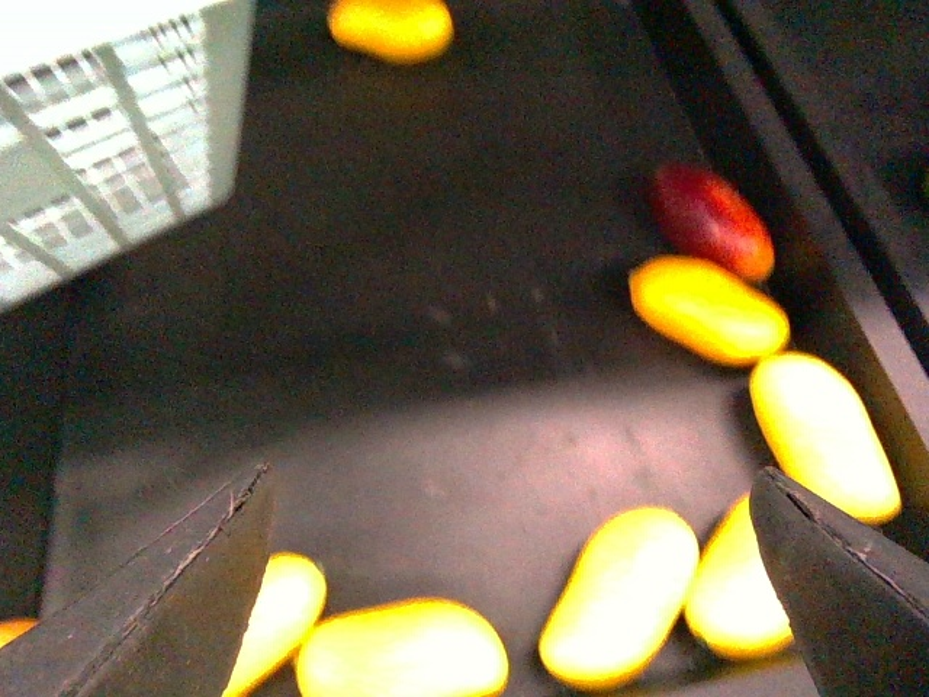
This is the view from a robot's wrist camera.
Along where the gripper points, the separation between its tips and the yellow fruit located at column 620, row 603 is 5.8 inches.
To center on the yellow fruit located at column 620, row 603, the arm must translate right.
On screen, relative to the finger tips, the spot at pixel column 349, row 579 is lower.
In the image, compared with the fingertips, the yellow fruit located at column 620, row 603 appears lower.
